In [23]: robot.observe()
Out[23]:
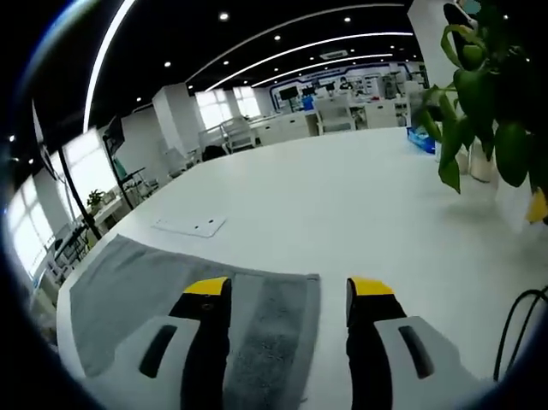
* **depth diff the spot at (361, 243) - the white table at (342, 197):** -9.3 centimeters
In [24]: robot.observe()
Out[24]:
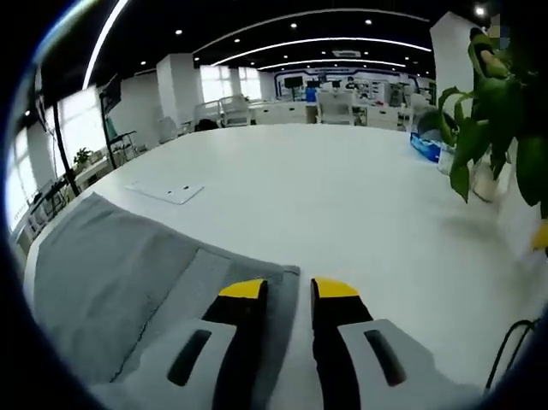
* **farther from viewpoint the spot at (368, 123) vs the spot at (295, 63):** the spot at (295, 63)
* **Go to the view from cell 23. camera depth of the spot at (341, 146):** 51.7 centimeters
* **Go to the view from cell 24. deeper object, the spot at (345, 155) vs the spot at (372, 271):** the spot at (345, 155)
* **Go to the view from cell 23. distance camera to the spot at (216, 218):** 34.2 centimeters
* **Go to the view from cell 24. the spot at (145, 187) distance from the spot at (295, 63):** 708.2 centimeters
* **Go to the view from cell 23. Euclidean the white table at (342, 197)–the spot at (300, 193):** 8.4 centimeters
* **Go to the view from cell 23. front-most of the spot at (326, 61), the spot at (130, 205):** the spot at (130, 205)
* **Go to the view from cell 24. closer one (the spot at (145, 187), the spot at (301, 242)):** the spot at (301, 242)
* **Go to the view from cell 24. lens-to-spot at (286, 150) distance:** 40.7 centimeters
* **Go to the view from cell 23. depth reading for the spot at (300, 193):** 33.4 centimeters
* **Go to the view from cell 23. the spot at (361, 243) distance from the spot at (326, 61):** 690.3 centimeters
